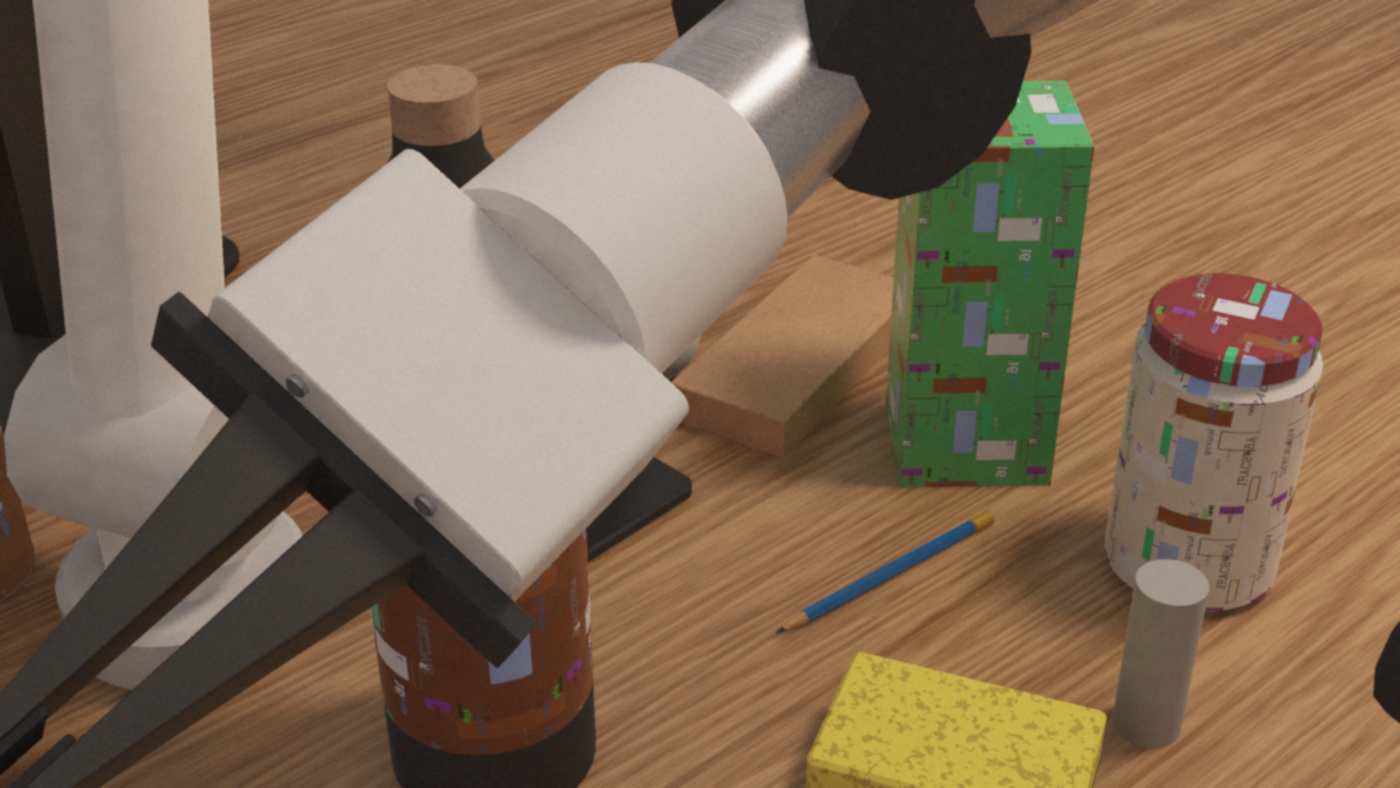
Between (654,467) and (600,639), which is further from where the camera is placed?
(654,467)

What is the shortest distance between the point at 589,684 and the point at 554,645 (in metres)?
0.048

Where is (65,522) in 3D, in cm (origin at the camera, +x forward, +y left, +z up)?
(92.4, 31.9, -6.5)

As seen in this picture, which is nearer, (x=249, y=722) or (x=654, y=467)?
(x=249, y=722)

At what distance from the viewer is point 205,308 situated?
2.508 ft

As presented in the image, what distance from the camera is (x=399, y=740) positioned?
2.469 ft

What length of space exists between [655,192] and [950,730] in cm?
42.6

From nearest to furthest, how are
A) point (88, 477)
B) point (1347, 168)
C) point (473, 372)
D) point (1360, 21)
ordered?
point (473, 372) < point (88, 477) < point (1347, 168) < point (1360, 21)

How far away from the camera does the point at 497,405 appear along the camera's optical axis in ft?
1.194

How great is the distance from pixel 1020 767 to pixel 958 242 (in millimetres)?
254

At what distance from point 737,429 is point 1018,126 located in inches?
8.90

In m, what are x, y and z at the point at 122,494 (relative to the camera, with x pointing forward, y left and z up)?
(0.769, 0.242, -0.042)

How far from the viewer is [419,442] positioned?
354 mm

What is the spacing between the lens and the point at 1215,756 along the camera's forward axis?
0.787 metres

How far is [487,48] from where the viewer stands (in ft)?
4.609

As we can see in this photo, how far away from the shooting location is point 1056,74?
1361mm

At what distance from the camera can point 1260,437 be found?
80.1cm
